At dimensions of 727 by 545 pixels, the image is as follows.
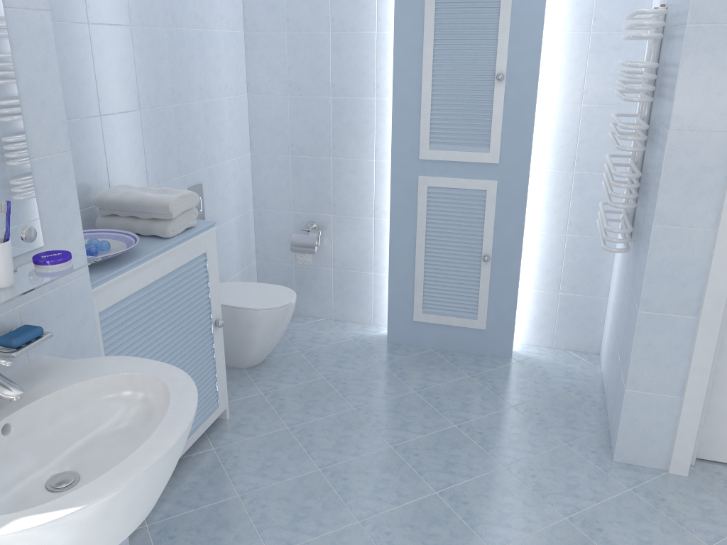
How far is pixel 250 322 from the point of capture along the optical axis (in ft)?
10.2

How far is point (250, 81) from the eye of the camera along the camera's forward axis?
3.55 m

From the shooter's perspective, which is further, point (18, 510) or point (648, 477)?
point (648, 477)

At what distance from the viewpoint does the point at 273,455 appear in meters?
2.60

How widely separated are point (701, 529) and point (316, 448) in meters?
1.46

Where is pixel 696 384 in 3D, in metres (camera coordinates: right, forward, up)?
(1.25, 2.36, -0.42)

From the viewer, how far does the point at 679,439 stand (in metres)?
2.45

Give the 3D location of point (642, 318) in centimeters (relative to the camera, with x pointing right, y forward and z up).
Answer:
(104, 236, -17)

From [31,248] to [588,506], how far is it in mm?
2041

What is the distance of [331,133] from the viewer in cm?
352

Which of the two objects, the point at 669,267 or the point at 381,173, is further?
the point at 381,173

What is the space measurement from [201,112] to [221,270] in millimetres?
867

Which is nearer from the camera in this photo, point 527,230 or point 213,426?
point 213,426

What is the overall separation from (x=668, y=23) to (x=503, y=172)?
0.98 metres

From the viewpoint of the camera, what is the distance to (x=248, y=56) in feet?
11.5

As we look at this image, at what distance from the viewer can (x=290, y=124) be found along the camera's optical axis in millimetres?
3568

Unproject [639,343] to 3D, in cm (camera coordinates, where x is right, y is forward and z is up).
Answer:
(105, 239, -27)

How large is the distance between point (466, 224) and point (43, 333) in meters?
2.21

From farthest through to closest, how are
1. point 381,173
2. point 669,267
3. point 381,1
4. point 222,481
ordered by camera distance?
point 381,173
point 381,1
point 222,481
point 669,267

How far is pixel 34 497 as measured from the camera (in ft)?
4.27

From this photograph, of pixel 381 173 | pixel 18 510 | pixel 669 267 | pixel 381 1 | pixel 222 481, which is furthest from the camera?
pixel 381 173

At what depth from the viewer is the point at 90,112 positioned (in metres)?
2.39

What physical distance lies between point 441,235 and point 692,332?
4.40 feet
